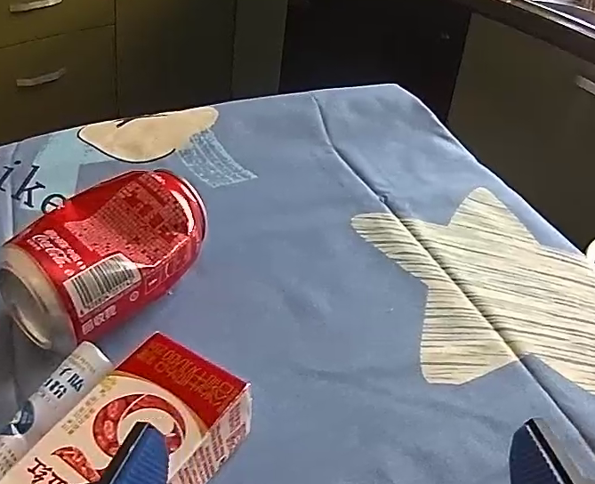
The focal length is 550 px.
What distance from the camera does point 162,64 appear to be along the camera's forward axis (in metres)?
1.608

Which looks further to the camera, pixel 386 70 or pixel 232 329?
pixel 386 70

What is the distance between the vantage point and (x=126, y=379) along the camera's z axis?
21.6 centimetres

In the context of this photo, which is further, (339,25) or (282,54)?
(282,54)

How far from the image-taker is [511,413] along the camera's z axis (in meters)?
0.261

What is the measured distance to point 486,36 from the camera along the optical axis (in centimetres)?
96.3

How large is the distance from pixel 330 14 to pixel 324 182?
1028mm

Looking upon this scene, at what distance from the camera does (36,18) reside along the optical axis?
1.297 metres

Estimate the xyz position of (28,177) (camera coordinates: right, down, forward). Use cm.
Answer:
(-20.0, -5.1, 37.0)

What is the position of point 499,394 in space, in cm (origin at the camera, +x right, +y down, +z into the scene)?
(10.8, 8.1, 27.1)

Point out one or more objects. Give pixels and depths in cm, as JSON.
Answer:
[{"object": "blue tablecloth", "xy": [338, 286], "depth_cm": 33.1}]

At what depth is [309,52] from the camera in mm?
1415

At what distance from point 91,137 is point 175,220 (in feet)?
0.567

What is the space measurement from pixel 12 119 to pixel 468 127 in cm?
122.2

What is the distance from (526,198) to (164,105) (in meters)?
1.168

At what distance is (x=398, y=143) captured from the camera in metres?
0.496

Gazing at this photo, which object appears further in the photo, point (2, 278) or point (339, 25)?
point (339, 25)

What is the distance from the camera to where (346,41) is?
4.251ft
